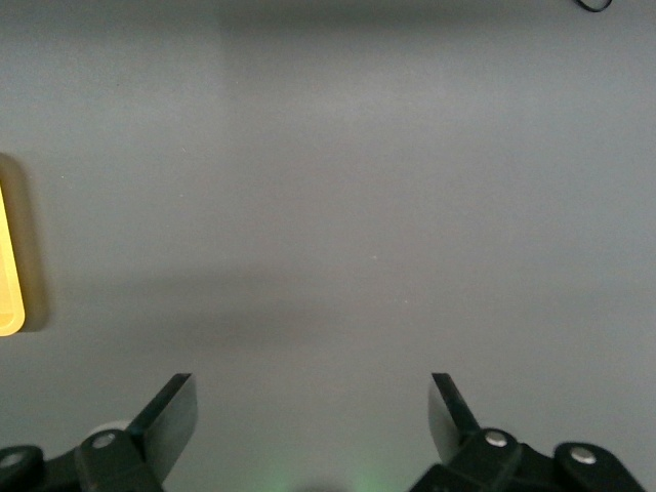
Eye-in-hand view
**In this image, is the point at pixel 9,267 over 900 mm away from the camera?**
Nope

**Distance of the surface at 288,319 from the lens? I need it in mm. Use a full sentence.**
From the viewpoint of this photo, the surface at 288,319 is 609 mm away.

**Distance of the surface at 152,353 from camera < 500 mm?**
Nope

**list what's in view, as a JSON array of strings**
["gripper fingers", "grey surface", "yellow object with a rounded corner, partly out of frame", "thin black curved object, partly out of frame"]

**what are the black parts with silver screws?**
They're the gripper's two fingers.

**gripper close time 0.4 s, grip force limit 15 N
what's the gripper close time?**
The gripper close time is 0.4 s.

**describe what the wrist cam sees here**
Mostly a bare, plain grey surface, with two black gripper fingers coming in from the bottom edge. Parts of other things are cut off by the frame on the left and at the top right. There's a faint green glow near the bottom middle.

